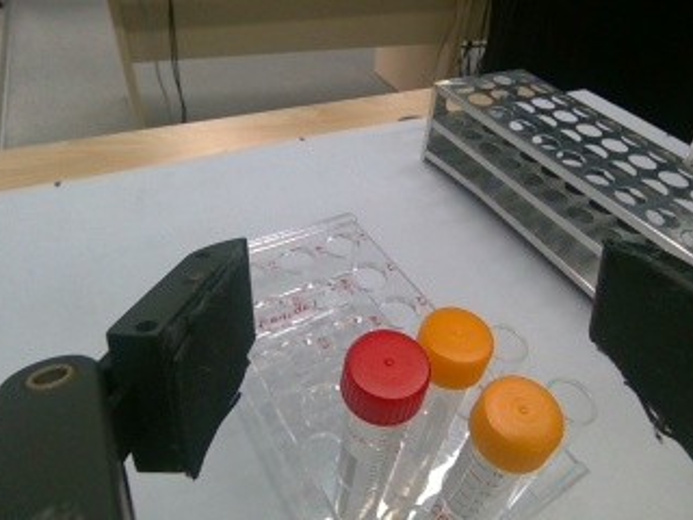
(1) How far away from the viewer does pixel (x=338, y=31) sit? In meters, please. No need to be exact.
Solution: That's 1.60 m.
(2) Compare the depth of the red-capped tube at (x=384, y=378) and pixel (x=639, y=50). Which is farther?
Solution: Looks like pixel (x=639, y=50).
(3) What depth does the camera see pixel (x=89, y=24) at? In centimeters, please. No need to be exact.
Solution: Its depth is about 265 cm.
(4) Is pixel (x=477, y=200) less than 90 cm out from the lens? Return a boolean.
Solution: True
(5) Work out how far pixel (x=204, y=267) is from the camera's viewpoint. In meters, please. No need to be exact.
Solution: About 0.08 m from the camera.
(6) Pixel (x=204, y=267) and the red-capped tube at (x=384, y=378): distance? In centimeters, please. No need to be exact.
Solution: I'd say 5 cm.
